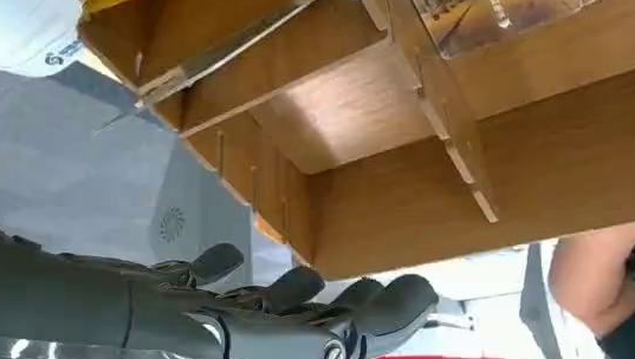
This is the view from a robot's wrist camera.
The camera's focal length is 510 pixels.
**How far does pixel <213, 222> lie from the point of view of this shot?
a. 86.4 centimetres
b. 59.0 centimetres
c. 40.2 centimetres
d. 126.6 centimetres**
d. 126.6 centimetres

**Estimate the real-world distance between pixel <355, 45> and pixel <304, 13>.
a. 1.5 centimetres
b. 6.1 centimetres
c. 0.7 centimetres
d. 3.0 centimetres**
d. 3.0 centimetres

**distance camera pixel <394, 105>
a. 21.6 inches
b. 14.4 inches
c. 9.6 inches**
c. 9.6 inches

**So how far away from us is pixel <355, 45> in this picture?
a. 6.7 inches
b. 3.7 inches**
a. 6.7 inches

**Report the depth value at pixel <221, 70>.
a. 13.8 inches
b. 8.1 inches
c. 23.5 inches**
b. 8.1 inches

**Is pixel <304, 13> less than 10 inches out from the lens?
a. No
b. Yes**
b. Yes

